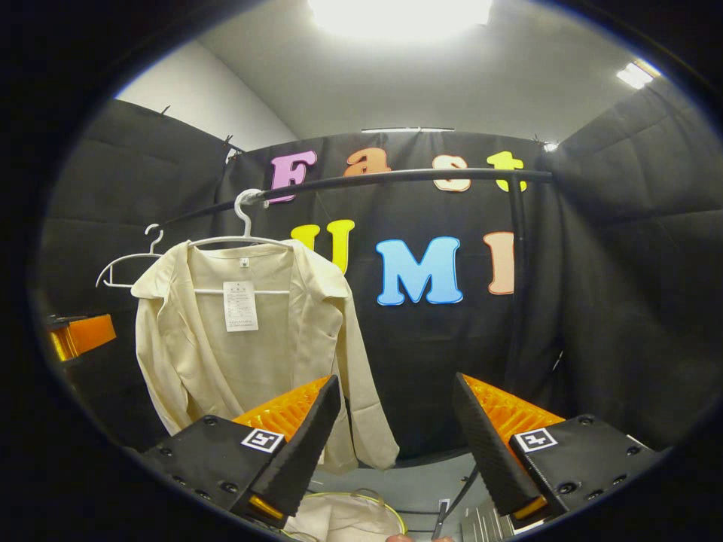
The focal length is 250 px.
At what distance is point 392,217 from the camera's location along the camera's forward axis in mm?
963

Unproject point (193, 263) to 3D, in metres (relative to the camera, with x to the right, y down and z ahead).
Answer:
(-0.295, -0.017, 0.342)

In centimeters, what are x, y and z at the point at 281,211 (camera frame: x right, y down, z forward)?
(-39.5, -32.0, 108.9)

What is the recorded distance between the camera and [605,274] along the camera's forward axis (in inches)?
19.62

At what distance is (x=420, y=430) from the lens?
84.5cm

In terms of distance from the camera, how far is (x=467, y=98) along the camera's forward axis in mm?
1495

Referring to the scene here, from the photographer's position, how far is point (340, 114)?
1943 mm

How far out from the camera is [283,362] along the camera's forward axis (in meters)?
0.39

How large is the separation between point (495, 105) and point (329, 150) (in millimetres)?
1800

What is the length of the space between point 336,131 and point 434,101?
43.91 inches

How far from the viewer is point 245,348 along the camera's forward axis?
356 millimetres

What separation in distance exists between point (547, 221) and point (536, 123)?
189.0cm

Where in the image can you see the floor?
(434, 473)

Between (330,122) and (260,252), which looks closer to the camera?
(260,252)

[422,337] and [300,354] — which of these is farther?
[422,337]

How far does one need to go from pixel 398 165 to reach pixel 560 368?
129.4 cm

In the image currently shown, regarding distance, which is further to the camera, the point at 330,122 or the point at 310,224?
the point at 330,122

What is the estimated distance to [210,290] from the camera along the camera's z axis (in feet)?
1.12
